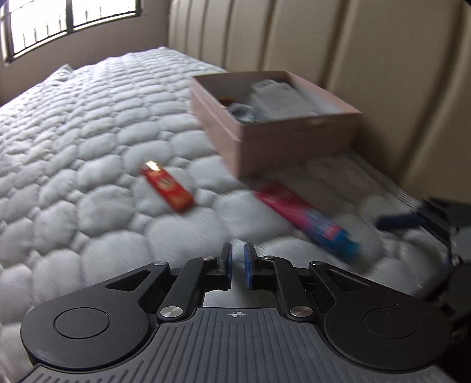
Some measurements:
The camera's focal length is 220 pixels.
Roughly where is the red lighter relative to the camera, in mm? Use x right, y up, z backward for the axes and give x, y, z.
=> (-75, 7, -224)
